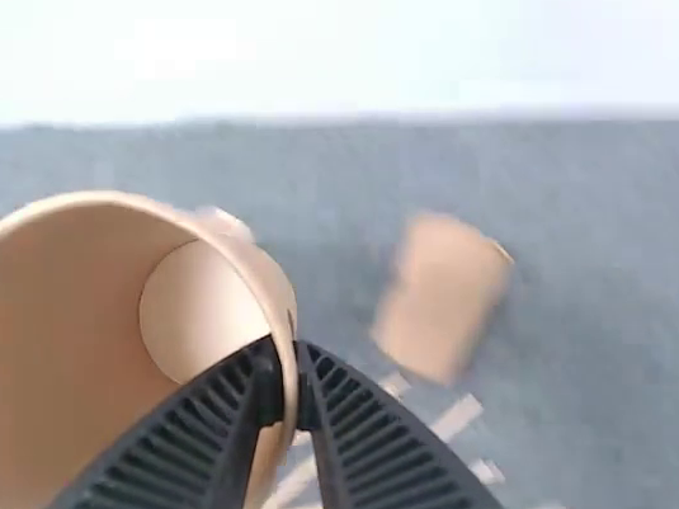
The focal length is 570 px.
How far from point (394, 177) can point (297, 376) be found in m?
0.353

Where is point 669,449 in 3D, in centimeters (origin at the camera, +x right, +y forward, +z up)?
(19.4, 34.8, -11.5)

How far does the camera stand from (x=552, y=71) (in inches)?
17.43

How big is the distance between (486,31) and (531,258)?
0.537ft

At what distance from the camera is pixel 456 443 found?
1.188ft

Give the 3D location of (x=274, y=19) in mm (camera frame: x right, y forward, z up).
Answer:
(-47, 414, 169)

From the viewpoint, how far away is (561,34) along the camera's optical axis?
411mm

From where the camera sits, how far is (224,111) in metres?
0.493

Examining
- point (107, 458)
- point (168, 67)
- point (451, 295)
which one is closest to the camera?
point (107, 458)

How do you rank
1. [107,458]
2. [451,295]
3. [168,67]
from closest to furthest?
[107,458]
[451,295]
[168,67]

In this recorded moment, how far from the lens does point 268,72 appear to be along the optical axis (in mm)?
455

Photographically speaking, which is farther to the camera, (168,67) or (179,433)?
(168,67)

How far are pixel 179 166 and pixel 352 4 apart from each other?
198 mm

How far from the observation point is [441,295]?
359 millimetres

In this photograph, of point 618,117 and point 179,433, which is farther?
point 618,117

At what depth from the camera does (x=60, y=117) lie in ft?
1.698

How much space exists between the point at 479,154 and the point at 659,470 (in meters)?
0.250

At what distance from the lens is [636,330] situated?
1.259 ft

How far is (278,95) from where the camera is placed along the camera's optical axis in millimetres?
475

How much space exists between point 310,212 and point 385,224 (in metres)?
0.060

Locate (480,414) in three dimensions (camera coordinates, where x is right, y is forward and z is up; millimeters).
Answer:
(89, 369, -101)

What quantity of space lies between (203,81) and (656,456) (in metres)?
0.411

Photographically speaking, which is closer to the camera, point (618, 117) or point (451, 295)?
point (451, 295)
